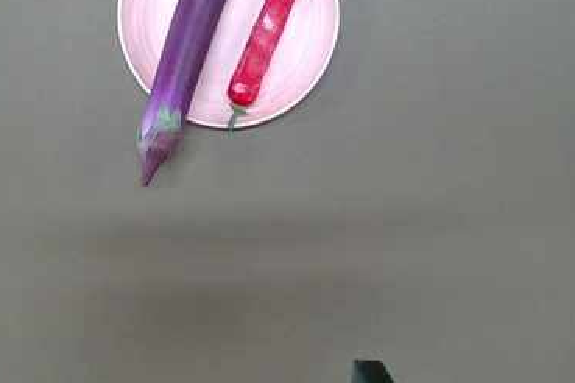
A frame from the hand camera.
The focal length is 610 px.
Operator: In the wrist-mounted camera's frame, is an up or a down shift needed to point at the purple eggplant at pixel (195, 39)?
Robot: Up.
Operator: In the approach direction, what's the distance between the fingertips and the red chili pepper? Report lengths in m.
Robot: About 0.369 m.
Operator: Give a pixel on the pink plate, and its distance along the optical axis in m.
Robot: (310, 69), 0.539 m
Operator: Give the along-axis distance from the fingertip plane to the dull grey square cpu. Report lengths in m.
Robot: Not in the image.
